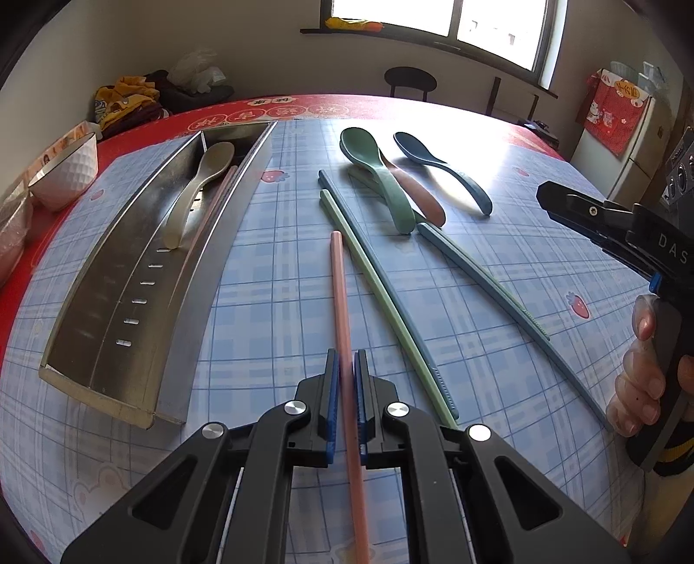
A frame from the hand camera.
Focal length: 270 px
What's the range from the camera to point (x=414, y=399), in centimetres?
12.0 cm
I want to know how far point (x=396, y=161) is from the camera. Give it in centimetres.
27.0 cm
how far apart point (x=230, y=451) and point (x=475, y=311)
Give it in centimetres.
15.1 cm
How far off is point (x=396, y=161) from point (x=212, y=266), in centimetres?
22.7 cm
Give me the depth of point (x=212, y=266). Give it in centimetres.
13.7 cm
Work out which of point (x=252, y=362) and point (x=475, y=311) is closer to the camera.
point (x=252, y=362)
